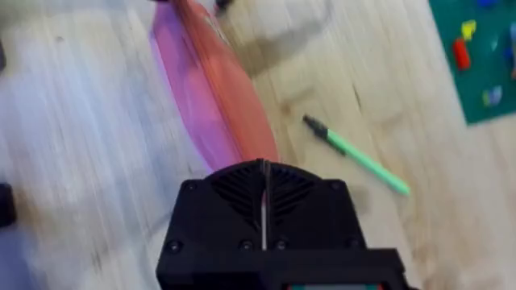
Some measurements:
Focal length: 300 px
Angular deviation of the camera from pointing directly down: 3 degrees
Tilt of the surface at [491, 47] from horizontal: 3 degrees
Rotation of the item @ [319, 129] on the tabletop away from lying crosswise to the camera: 39 degrees
